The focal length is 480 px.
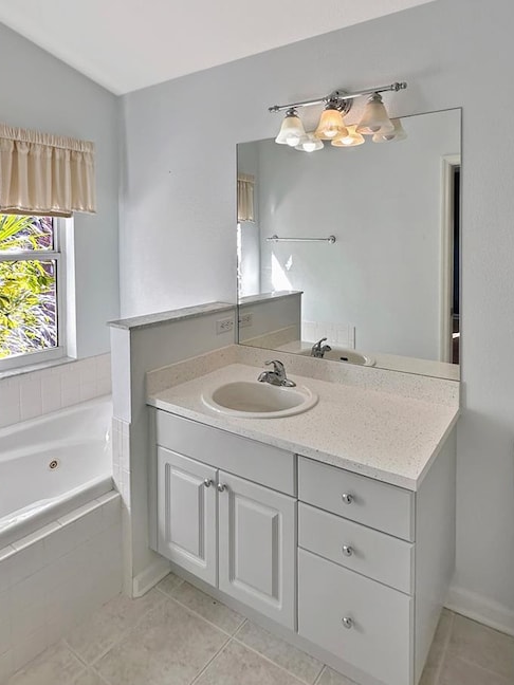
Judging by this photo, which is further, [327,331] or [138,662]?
[327,331]

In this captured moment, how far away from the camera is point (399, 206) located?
1881mm

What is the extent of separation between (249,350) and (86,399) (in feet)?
3.74

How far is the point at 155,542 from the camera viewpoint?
203 cm

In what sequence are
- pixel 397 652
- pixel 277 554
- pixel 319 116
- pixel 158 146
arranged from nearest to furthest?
pixel 397 652 → pixel 277 554 → pixel 319 116 → pixel 158 146

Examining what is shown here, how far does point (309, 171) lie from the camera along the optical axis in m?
2.12

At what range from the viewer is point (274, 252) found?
90.7 inches

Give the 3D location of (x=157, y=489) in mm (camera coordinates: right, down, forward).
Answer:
(-413, 615, 1999)

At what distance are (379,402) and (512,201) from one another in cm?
85

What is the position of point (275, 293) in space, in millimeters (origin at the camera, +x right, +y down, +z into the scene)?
(92, -231, 2322)

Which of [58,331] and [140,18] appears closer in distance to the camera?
[140,18]

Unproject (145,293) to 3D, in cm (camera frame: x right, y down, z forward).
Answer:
(-65, -28, 288)

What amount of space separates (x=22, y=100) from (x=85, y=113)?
13.4 inches

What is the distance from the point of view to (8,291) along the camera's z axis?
2666 millimetres

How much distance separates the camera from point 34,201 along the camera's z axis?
8.32ft

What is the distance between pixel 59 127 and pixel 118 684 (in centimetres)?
258

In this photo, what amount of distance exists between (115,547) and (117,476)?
0.29m

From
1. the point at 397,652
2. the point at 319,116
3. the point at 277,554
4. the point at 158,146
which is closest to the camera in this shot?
the point at 397,652

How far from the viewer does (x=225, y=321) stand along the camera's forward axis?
2385mm

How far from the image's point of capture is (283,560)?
1.61 meters

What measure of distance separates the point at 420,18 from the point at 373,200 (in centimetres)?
63

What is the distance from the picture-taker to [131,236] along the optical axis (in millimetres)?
2917

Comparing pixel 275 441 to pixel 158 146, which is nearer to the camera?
pixel 275 441
